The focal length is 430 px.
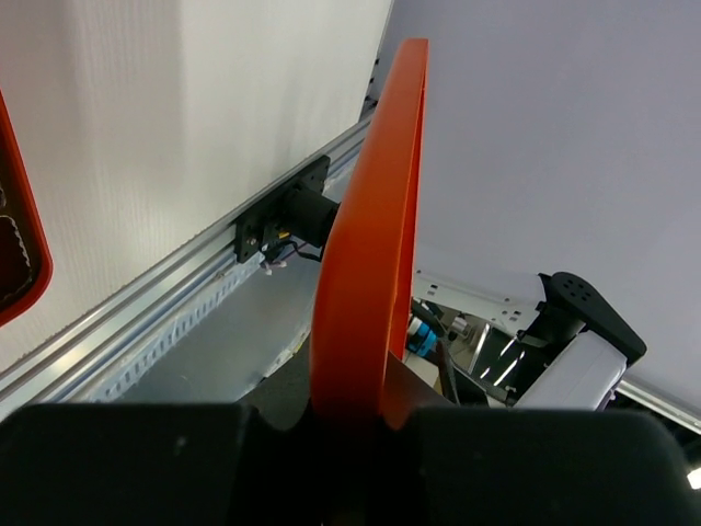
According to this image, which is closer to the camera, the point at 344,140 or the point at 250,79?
the point at 250,79

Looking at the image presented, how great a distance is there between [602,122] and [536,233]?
0.689ft

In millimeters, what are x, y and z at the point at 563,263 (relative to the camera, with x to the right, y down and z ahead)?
(377, -4, 762)

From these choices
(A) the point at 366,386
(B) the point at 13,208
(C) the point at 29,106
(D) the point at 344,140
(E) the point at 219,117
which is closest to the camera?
(A) the point at 366,386

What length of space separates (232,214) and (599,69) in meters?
0.529

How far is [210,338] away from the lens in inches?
21.63

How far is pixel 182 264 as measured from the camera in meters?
0.406

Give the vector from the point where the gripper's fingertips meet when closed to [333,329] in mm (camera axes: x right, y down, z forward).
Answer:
(1, -9, -84)

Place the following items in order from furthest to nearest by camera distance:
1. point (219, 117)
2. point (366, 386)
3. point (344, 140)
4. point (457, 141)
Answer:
point (457, 141)
point (344, 140)
point (219, 117)
point (366, 386)

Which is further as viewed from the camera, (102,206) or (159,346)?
(159,346)

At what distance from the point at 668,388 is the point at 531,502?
39.66 inches

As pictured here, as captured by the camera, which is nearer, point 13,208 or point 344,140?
point 13,208

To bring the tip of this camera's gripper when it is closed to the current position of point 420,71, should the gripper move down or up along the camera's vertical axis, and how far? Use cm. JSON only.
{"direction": "up", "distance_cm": 7.8}

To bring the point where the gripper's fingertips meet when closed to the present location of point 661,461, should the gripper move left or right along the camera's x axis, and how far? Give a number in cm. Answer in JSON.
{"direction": "right", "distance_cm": 2.6}

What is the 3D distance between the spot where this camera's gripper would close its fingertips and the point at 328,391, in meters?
0.082

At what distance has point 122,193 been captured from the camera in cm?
29.1

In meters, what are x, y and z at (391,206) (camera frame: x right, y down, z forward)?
(0.007, -0.010, 0.076)

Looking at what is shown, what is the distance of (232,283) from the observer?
20.83 inches

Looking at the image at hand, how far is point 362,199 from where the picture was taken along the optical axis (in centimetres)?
7.8

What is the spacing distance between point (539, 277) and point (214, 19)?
43.5 cm

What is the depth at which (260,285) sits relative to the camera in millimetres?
618

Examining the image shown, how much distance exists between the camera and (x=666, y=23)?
1.732 feet

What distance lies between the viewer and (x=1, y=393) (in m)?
0.280

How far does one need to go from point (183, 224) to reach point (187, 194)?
0.031 m

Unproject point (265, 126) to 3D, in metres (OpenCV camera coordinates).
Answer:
(-0.085, -0.137, 0.424)

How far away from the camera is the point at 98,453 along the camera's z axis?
0.031 metres

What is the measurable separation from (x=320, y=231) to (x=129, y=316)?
0.229 meters
